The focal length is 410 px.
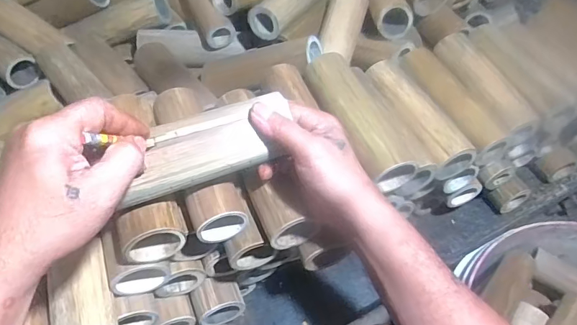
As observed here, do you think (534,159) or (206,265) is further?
(534,159)

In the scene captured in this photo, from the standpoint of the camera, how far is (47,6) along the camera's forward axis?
0.678 metres

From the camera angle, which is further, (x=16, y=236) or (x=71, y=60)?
(x=71, y=60)

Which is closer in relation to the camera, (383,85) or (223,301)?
(223,301)

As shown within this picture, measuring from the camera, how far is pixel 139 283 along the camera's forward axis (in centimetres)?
40.0

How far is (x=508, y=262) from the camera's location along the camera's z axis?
2.142 ft

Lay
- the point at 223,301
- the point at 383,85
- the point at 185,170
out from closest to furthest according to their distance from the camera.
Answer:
the point at 185,170, the point at 223,301, the point at 383,85

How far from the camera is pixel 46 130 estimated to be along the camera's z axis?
0.793ft

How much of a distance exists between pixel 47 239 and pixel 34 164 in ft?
0.144

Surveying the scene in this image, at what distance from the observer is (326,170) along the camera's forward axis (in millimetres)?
326

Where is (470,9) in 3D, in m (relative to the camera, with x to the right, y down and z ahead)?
(0.310, -0.260, 0.702)

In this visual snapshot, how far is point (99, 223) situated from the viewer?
10.08 inches

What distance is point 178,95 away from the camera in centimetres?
45.5

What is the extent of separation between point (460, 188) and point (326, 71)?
0.246 metres

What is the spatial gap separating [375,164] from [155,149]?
0.214 m

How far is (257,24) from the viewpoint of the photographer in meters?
0.587

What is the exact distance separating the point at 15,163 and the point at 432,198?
523mm

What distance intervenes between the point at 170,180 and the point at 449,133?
1.045 ft

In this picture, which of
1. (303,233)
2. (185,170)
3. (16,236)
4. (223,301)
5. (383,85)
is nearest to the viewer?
(16,236)

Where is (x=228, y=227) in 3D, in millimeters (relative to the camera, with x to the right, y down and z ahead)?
(-57, 62, 392)

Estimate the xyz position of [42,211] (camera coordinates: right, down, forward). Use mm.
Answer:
(-140, 28, 236)

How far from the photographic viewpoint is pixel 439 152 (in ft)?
1.530

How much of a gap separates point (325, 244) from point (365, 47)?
0.335 meters
